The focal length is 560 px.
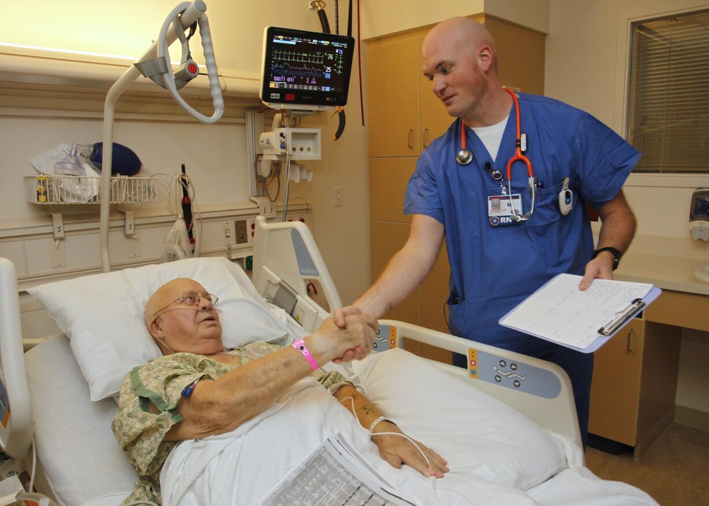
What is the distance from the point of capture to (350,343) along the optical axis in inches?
56.1

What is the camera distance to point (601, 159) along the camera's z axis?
1.63 metres

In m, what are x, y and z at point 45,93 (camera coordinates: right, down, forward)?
(-1.15, -0.60, 2.09)

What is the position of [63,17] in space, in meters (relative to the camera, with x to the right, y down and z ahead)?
(-1.12, -0.91, 2.15)

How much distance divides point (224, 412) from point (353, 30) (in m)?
2.59

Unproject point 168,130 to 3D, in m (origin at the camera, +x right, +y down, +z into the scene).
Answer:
(-0.83, -0.55, 2.51)

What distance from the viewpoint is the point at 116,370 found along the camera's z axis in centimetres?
156

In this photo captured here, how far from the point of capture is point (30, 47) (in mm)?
2062

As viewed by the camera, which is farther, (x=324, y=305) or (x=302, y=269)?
(x=324, y=305)

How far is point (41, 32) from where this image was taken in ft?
6.91

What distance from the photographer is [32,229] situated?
2.06 metres

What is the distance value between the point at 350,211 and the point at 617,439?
6.03ft

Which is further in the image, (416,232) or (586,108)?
(586,108)

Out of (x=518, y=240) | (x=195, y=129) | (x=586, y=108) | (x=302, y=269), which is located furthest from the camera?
(x=586, y=108)

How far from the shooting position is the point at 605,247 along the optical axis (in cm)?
155

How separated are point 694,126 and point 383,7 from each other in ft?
5.71

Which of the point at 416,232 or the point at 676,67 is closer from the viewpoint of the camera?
the point at 416,232

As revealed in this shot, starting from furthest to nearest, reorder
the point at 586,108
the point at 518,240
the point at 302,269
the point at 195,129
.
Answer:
the point at 586,108
the point at 195,129
the point at 302,269
the point at 518,240

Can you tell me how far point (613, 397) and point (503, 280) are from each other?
128 cm

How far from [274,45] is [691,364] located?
2569 millimetres

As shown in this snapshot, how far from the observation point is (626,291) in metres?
1.34

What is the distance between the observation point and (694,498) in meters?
2.33

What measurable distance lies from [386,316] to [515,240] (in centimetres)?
190
